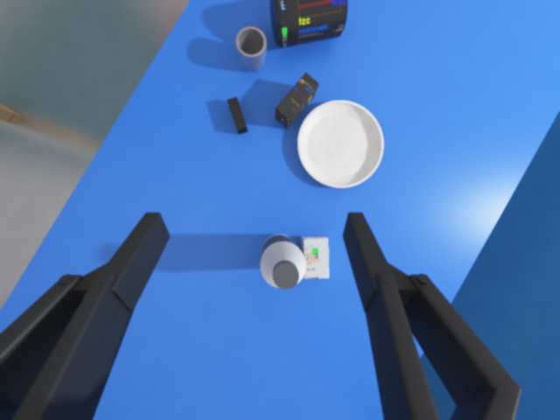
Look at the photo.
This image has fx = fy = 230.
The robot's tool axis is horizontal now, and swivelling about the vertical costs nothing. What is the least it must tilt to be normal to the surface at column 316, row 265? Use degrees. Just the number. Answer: 90
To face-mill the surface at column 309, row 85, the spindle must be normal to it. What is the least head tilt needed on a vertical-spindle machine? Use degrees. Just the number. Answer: 1
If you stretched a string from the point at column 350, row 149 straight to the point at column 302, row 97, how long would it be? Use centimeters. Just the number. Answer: 12.5
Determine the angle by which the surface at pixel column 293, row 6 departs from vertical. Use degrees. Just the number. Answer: 73
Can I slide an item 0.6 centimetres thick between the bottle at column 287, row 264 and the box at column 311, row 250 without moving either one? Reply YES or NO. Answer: YES.
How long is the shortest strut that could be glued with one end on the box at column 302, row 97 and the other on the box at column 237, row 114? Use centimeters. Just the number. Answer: 5.2
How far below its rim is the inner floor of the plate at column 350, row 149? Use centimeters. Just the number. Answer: 1.4
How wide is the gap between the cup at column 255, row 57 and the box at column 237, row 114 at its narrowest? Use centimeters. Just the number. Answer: 5.3
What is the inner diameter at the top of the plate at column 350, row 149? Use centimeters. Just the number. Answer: 14.4
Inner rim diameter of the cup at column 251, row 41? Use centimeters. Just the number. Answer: 4.0
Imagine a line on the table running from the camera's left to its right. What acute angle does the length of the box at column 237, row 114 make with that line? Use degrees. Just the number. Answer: 72
